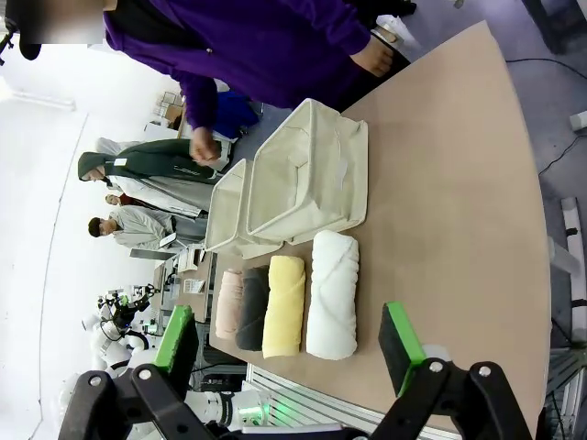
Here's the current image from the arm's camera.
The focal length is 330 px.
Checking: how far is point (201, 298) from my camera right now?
213.9 centimetres
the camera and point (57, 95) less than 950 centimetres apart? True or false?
true
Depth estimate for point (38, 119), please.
439.9 centimetres
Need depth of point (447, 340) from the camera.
39.1 centimetres
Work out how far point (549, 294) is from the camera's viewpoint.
28.4 centimetres
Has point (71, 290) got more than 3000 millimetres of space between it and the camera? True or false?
true
